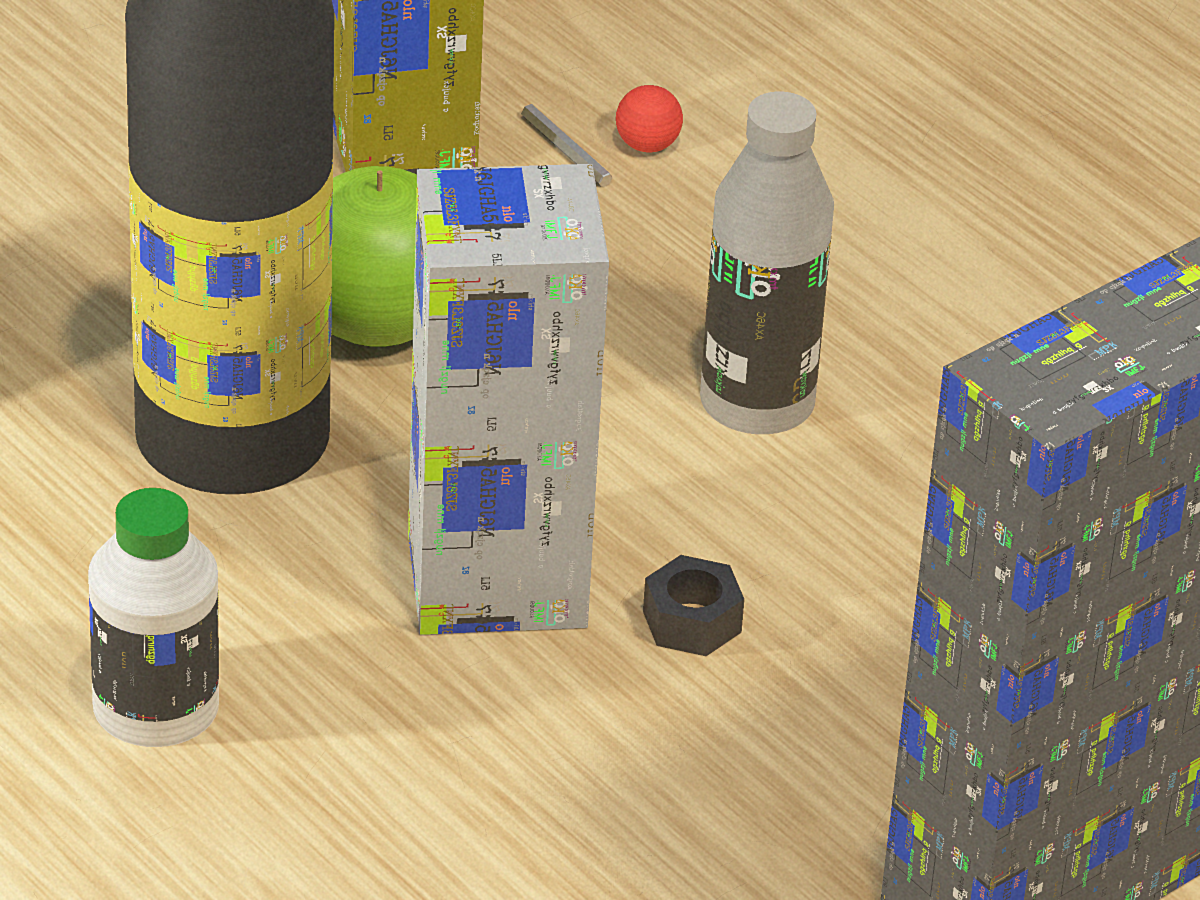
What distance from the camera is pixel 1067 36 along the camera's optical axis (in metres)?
2.48

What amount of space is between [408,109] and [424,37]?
0.138ft

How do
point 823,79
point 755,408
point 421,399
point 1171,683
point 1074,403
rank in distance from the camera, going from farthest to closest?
point 823,79 → point 755,408 → point 421,399 → point 1171,683 → point 1074,403

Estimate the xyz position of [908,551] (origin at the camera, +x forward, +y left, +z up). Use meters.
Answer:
(2.185, -0.137, -0.045)

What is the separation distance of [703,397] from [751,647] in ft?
0.53

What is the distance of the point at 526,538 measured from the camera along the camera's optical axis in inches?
82.65

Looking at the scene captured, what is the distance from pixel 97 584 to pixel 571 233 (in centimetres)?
24.4

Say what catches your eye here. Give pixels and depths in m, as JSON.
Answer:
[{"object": "ball", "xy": [649, 118], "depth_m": 2.372}]

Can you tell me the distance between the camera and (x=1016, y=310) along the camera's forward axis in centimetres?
231.6

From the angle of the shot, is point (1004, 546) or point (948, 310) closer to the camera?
point (1004, 546)

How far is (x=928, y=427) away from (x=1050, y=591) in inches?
16.44

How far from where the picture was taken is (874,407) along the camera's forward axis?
2.26m

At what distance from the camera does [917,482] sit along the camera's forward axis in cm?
222.1

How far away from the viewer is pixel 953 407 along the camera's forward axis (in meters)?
1.82

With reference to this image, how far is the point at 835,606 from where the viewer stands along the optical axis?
215.6 cm

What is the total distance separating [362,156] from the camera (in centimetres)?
234.6

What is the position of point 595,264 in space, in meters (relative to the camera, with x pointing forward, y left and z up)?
(2.004, 0.002, 0.076)

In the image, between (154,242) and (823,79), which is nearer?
(154,242)
